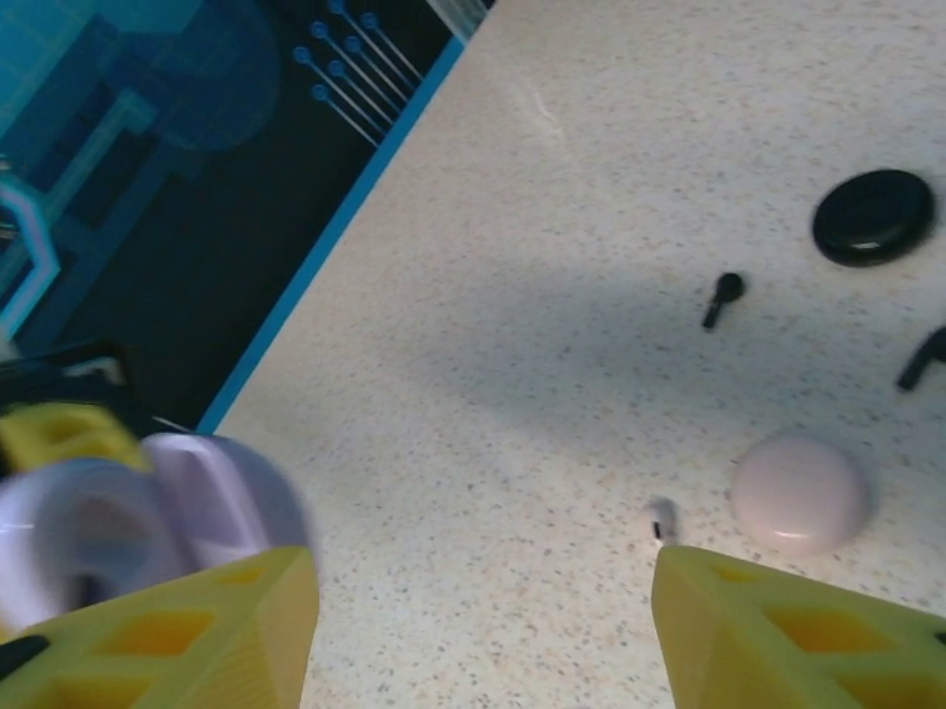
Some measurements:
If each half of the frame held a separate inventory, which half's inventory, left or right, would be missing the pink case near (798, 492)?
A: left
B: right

A

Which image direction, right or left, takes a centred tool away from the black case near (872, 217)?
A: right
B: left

B

